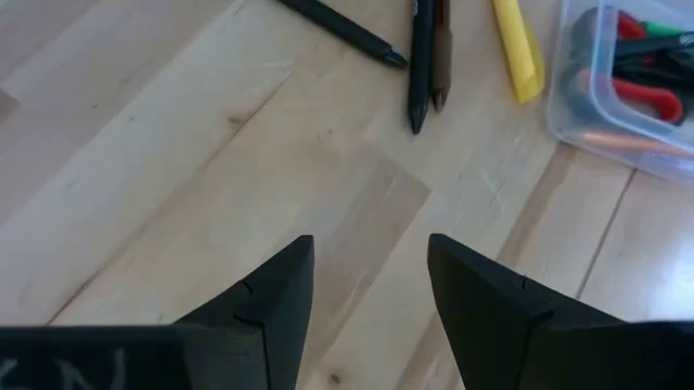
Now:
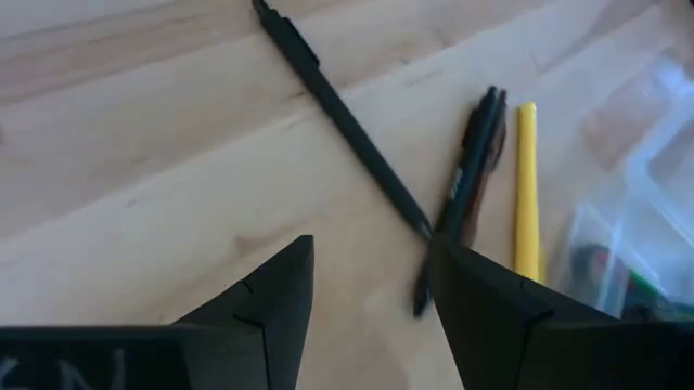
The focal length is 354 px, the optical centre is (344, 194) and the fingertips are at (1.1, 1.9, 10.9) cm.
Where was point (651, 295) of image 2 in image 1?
[670, 34]
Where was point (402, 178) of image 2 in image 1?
[355, 19]
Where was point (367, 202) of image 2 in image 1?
[330, 51]
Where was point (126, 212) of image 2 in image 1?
[129, 129]
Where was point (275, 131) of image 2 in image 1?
[227, 20]
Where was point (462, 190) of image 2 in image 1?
[425, 2]
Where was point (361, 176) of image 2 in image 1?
[317, 31]
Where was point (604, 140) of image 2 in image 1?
out of view
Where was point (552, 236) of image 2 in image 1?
[542, 17]
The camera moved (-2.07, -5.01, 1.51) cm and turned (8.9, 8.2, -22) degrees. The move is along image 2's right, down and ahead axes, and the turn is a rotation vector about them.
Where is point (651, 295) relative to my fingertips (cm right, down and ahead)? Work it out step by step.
Match in image 1: (670, 34)
Lens distortion: small
Without the rotation = (670, 34) rotated by (-8.9, -8.2, 22) degrees = (601, 213)
Shift in y = 213 - 295 = -82 px
Pixels from centre = 213 - 194 = 19 px
Depth = (focal length · move down - pixels from centre · move ahead) / shift = (354 · (-5.01) - 19 · 1.51) / (-82) = (-1773.54 - 28.69) / (-82) = -1802.23 / (-82) = 22.0 cm
Right of the camera ≈ 19.3 cm
Down from the camera ≈ 6.4 cm
Offset = (right, down, depth) - fingertips = (19.3, 6.4, 22.0) - (1.1, 1.9, 10.9) = (18.2, 4.5, 11.1) cm
Between the fingers? no
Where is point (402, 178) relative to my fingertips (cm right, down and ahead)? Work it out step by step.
Match in image 1: (355, 19)
Lens distortion: small
Without the rotation = (355, 19) rotated by (-8.9, -8.2, 22) degrees = (357, 89)
Shift in y = 89 - 178 = -89 px
Pixels from centre = 89 - 194 = -105 px
Depth = (focal length · move down - pixels from centre · move ahead) / shift = (354 · (-5.01) - (-105) · 1.51) / (-89) = (-1773.54 - (-158.55)) / (-89) = -1614.99 / (-89) = 18.1 cm
Right of the camera = (x - centre x) · depth / focal length = (402 - 344) · 18.1 / 354 = 3.0 cm
Down from the camera = (y - centre y) · depth / focal length = (178 - 194) · 18.1 / 354 = -0.8 cm
Offset = (right, down, depth) - fingertips = (3.0, -0.8, 18.1) - (1.1, 1.9, 10.9) = (1.9, -2.7, 7.2) cm
Between the fingers? no
